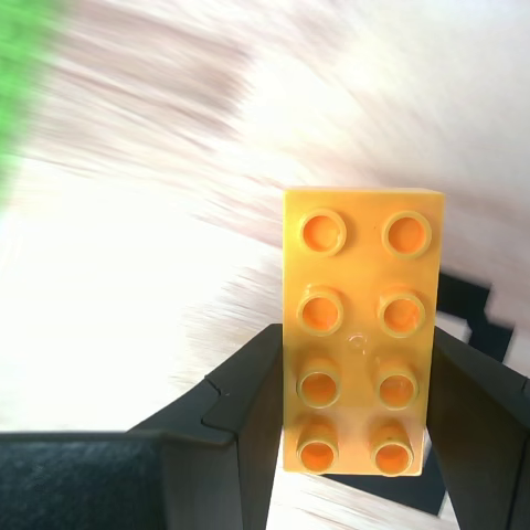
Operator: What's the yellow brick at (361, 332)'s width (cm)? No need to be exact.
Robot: 3cm
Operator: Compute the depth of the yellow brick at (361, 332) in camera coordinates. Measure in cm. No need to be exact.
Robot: 9cm
